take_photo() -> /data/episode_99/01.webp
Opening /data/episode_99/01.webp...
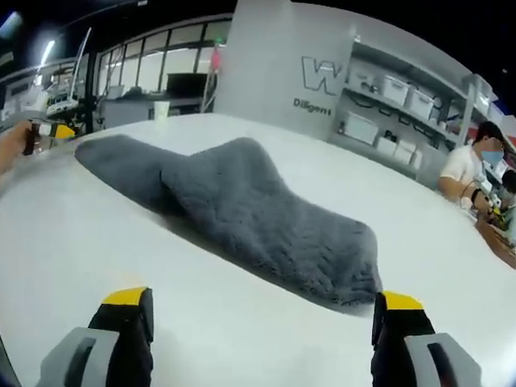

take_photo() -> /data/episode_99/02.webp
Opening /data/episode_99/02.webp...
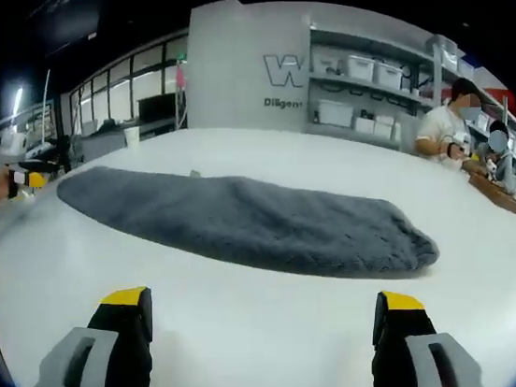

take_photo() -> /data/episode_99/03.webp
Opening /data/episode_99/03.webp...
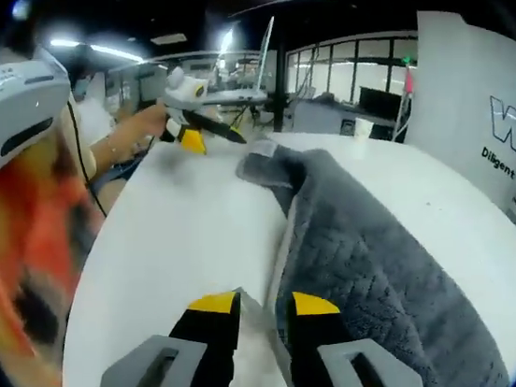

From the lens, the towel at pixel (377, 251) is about 19.8 cm away.
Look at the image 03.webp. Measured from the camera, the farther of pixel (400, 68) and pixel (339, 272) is pixel (400, 68).
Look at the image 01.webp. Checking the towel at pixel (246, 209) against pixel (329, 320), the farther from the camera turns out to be the towel at pixel (246, 209).
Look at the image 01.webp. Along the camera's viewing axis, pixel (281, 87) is 242.3 cm out.
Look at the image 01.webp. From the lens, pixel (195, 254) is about 19.0 cm away.
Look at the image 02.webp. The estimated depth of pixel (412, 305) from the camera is 6.5 cm.
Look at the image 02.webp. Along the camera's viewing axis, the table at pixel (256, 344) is 10.8 cm out.
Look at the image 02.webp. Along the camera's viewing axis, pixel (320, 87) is 222.1 cm out.
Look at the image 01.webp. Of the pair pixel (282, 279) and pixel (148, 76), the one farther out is pixel (148, 76).
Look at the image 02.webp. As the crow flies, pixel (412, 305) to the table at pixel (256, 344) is 10.3 cm.
